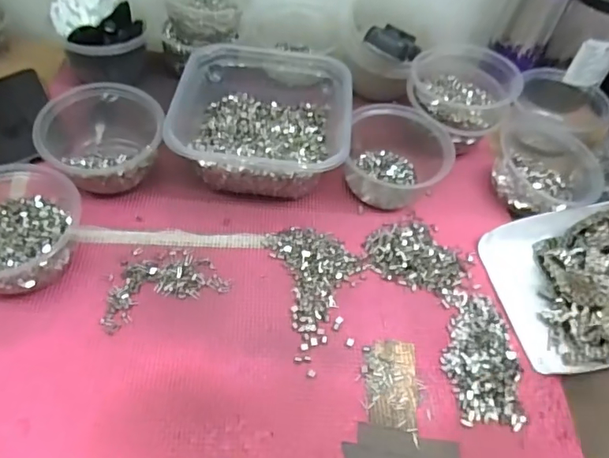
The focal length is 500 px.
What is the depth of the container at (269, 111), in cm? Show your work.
Opposite edges: (163, 124), (352, 124)
Real size ~ 20.1 cm
Apparent size = 352 - 163 = 189 px
Distance = focal length * real size / apparent size = 500 * 20.1 / 189 = 53.2 cm
